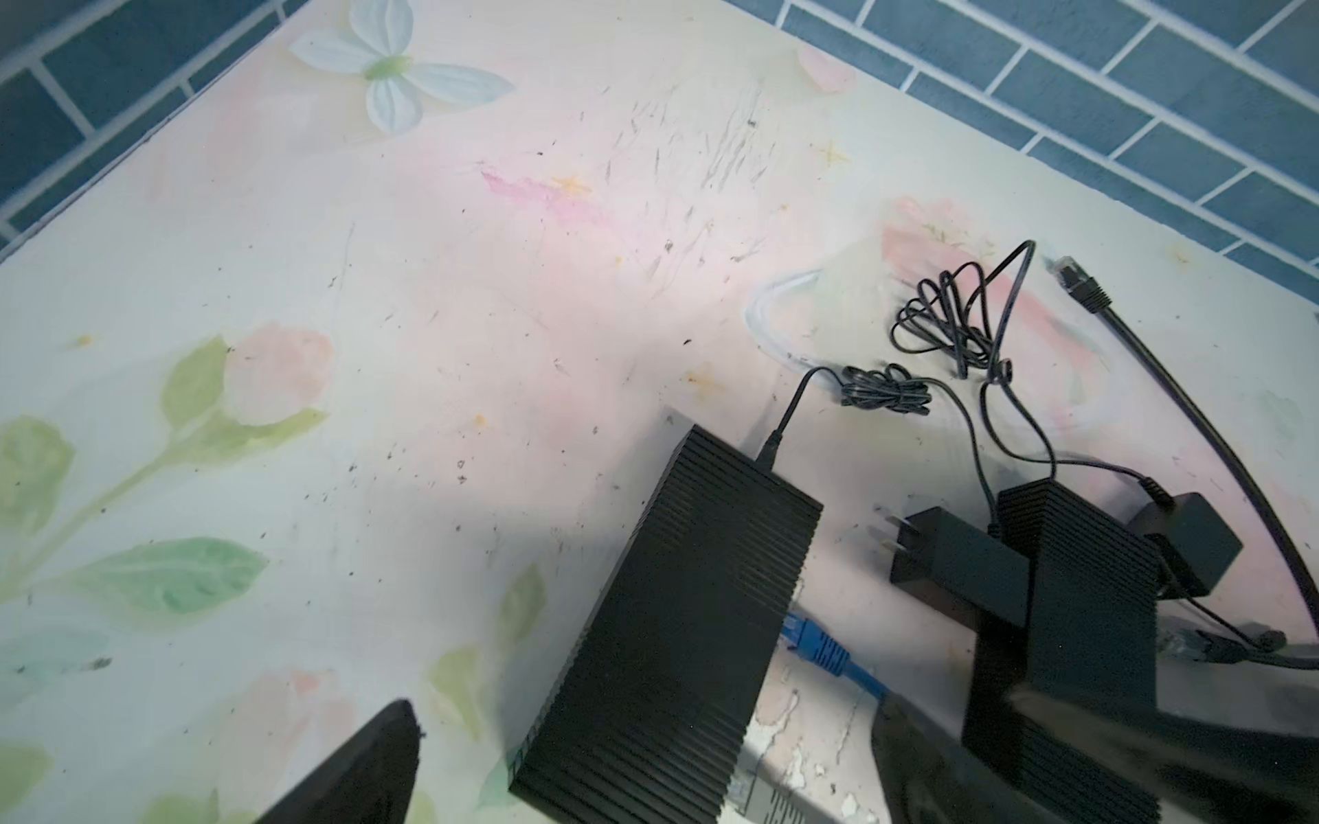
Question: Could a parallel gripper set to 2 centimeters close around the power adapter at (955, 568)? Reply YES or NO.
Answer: NO

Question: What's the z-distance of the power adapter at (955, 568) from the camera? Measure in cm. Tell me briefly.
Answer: 20.7 centimeters from the camera.

